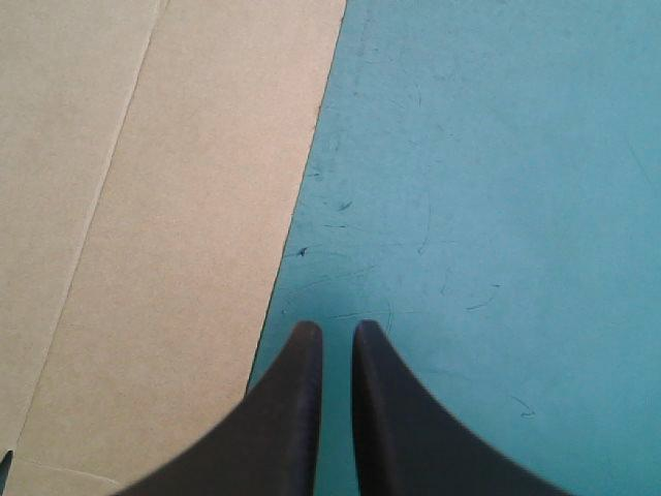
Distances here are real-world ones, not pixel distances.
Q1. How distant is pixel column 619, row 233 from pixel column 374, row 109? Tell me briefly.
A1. I'd say 14.5cm.

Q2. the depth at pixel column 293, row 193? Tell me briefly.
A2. Somewhere near 26.9cm.

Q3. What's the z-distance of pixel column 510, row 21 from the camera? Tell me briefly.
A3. It's about 28.9cm away.

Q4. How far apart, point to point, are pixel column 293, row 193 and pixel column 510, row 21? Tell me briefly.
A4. It comes to 15.7cm.

